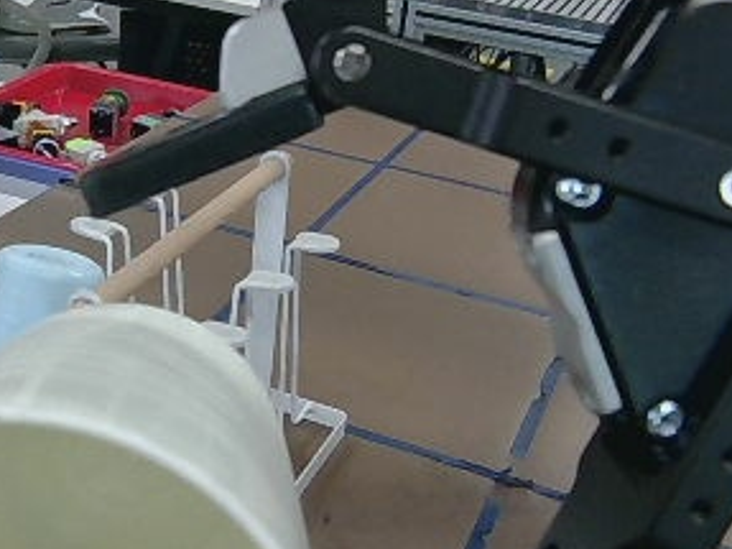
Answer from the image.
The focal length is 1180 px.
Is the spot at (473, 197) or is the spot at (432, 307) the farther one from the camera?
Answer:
spot at (473, 197)
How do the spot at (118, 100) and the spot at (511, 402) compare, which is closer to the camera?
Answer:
spot at (511, 402)
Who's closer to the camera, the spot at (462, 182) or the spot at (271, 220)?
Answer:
spot at (271, 220)
